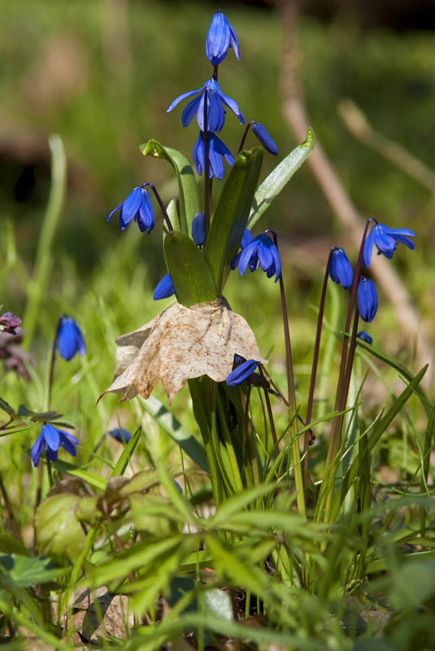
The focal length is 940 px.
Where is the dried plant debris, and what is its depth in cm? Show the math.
Position in the image: (181, 349)
Edges: (105, 391), (248, 326)
Size in the image = √((248 − 105)² + (391 − 326)²) = 157 px
Real size ≈ 5.2 cm
Depth = focal length × real size ÷ size in the image = 940 × 5.2 ÷ 157 = 31.1 cm
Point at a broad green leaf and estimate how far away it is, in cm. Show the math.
Position in the image: (232, 215)
Edges: (215, 286), (251, 150)
Size in the image = √((251 − 215)² + (286 − 150)²) = 141 px
Real size ≈ 4.6 cm
Depth = focal length × real size ÷ size in the image = 940 × 4.6 ÷ 141 = 30.7 cm
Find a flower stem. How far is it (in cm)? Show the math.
Position in the image: (292, 399)
Edges: (272, 231), (302, 514)
Size in the image = √((302 − 272)² + (514 − 231)²) = 285 px
Real size ≈ 9.7 cm
Depth = focal length × real size ÷ size in the image = 940 × 9.7 ÷ 285 = 32.0 cm
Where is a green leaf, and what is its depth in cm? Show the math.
Position in the image: (373, 441)
Edges: (331, 521), (427, 364)
Size in the image = √((427 − 331)² + (521 − 364)²) = 184 px
Real size ≈ 6.1 cm
Depth = focal length × real size ÷ size in the image = 940 × 6.1 ÷ 184 = 31.2 cm
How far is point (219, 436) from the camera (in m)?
0.328
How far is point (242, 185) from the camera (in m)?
0.301
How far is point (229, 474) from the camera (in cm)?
32.6
